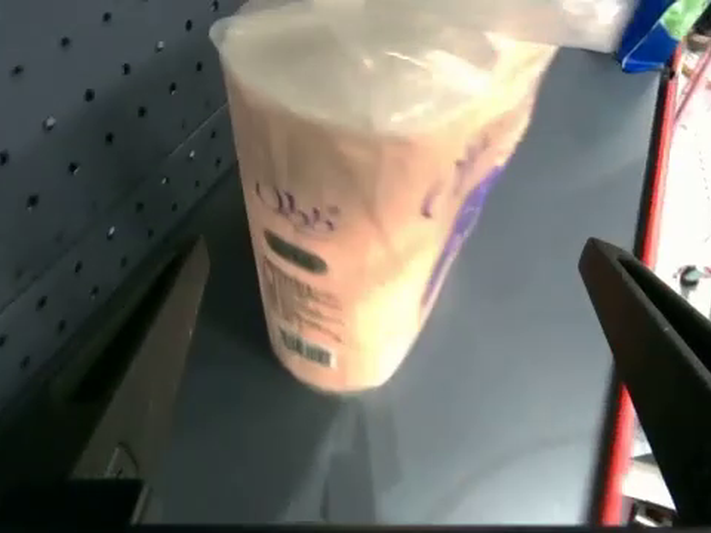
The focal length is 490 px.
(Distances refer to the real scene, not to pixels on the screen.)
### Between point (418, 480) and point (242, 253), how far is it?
17.3 centimetres

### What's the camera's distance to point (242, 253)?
31.9 centimetres

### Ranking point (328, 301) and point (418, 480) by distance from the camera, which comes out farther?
Point (418, 480)

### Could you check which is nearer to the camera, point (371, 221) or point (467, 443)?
Point (371, 221)

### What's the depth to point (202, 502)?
23.4 centimetres

